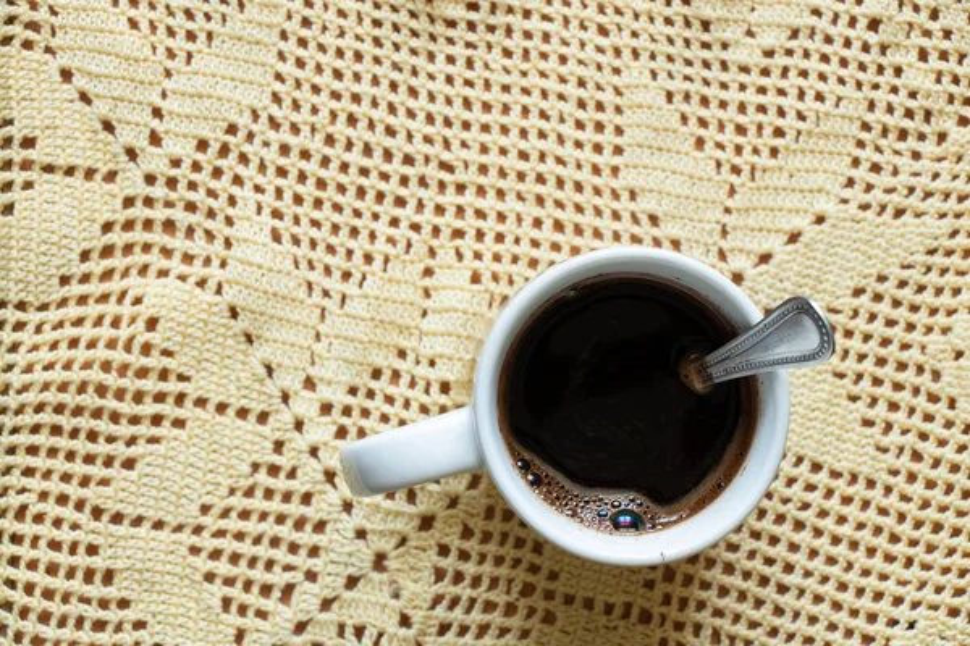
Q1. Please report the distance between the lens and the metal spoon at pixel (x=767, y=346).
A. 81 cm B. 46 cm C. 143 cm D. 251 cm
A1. B

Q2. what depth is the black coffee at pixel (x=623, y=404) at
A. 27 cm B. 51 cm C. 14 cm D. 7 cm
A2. B

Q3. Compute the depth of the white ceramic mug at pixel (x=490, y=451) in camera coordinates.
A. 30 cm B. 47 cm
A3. B

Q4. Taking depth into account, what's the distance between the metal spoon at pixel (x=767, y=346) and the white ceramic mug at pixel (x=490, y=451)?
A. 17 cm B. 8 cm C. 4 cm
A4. B

